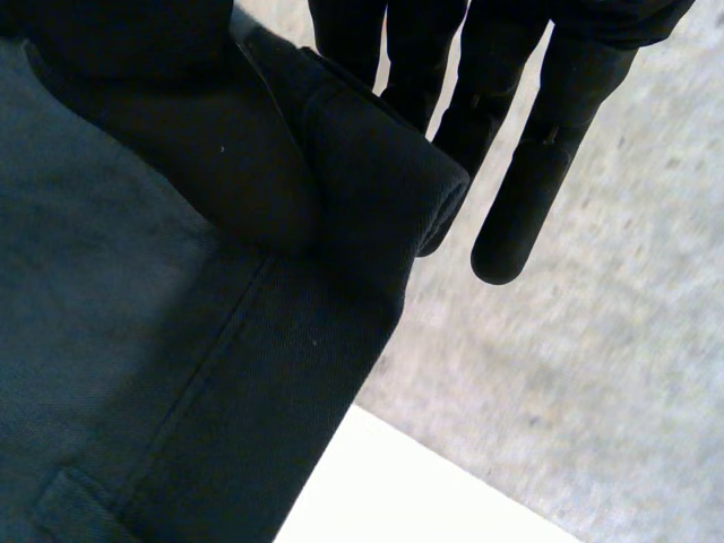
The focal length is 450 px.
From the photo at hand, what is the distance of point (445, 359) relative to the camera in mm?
581

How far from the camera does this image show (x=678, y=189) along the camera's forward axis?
1.614ft

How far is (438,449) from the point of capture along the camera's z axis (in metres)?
0.593

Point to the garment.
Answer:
(169, 341)

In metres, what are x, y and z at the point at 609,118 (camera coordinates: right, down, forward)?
(0.289, -0.172, 0.508)

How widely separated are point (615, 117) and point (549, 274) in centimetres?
19.4

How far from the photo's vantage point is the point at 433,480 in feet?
1.782

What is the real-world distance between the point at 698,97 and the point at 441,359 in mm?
414

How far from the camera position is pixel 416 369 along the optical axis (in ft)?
1.947

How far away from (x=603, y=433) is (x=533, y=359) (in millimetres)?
119

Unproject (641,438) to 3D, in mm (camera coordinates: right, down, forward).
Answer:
(335, 201, 520)

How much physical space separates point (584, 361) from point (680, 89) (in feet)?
1.058

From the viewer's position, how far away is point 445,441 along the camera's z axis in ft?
1.935

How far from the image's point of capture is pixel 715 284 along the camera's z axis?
0.488m

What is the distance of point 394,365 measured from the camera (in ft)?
1.975
